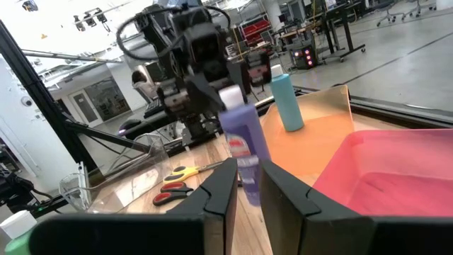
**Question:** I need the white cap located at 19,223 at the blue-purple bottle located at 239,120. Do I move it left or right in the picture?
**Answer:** right

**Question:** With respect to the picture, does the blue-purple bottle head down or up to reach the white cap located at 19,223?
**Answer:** down

